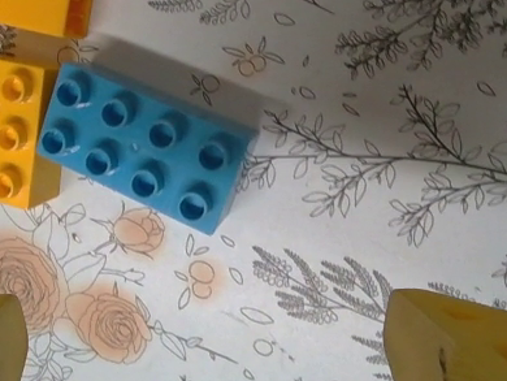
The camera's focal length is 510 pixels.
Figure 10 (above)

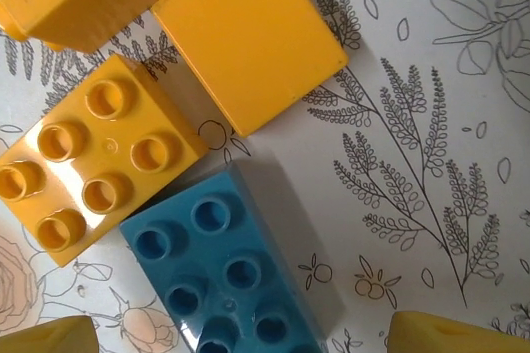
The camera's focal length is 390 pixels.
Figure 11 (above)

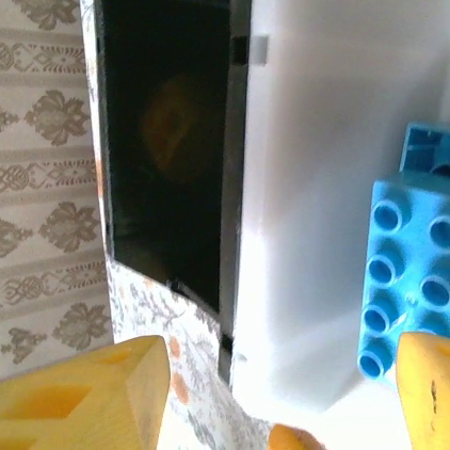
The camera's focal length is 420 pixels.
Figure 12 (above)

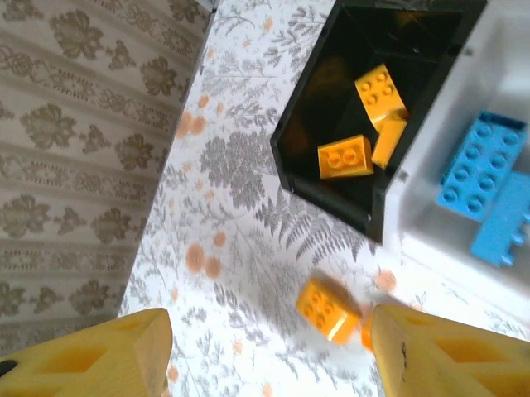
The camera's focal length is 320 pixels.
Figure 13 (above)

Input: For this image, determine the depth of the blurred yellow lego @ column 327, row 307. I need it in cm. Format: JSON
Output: {"answer_cm": 30.0}
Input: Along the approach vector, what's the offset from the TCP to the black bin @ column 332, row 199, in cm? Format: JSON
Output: {"answer_cm": 19.4}
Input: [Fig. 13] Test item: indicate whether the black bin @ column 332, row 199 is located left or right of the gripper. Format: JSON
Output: {"answer": "right"}
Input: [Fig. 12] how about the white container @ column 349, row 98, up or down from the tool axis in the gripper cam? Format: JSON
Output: {"answer": "up"}
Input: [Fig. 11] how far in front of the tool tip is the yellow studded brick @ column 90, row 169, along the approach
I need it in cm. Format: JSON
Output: {"answer_cm": 1.9}
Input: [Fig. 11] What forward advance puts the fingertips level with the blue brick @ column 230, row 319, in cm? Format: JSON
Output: {"answer_cm": 0.6}
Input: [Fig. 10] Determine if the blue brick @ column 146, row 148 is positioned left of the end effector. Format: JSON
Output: {"answer": true}
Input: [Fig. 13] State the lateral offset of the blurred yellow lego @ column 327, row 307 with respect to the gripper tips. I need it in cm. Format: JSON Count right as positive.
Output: {"right_cm": 5.6}
